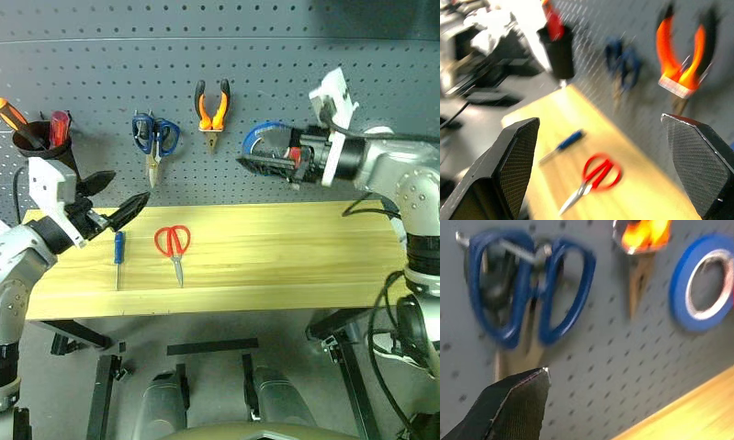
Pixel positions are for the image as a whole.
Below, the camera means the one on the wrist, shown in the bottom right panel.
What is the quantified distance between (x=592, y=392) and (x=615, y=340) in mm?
63

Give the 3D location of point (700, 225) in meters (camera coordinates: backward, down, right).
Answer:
(-0.322, -0.108, 0.116)

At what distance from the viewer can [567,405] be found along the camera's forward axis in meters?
0.327

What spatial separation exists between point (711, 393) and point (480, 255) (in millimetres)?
382

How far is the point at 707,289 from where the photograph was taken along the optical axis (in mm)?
364

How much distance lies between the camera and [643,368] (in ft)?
1.219

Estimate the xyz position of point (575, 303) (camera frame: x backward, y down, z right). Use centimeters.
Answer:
(-24.5, -2.0, -0.8)

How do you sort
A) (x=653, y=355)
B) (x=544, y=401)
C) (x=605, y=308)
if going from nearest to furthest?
(x=544, y=401) < (x=605, y=308) < (x=653, y=355)

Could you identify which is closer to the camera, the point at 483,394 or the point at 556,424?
the point at 483,394

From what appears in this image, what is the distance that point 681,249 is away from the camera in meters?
0.318

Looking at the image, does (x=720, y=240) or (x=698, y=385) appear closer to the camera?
(x=720, y=240)

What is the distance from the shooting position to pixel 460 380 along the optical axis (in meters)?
0.254

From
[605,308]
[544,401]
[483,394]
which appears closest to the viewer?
[483,394]

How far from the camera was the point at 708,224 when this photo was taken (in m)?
0.328

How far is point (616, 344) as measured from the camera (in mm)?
327

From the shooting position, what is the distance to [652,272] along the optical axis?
30.6cm

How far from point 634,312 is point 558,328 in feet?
0.334

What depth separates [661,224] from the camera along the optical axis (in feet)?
0.818

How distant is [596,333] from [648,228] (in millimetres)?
108

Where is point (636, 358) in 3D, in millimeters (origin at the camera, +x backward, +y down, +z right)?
(-356, 33, 56)

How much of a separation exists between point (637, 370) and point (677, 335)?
6.7 cm

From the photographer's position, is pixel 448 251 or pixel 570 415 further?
pixel 570 415

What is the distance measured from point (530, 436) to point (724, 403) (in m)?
0.416
